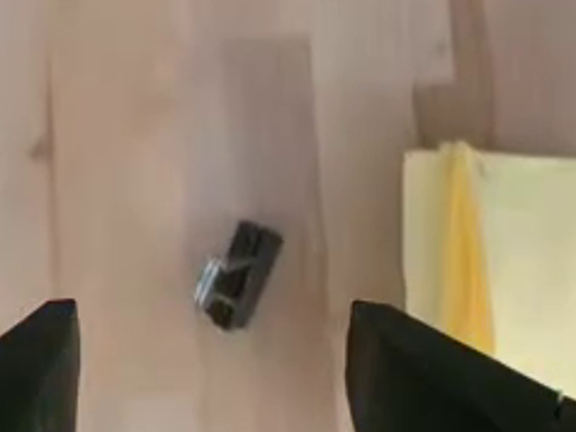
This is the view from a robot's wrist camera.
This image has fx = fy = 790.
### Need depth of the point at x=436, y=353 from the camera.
9.2 centimetres

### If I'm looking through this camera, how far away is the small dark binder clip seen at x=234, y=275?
26.0 centimetres

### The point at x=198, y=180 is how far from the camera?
26.3 centimetres

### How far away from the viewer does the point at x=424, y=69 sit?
26.3 centimetres

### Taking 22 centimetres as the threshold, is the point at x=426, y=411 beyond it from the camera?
no

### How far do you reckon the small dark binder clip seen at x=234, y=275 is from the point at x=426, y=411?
17.6 centimetres

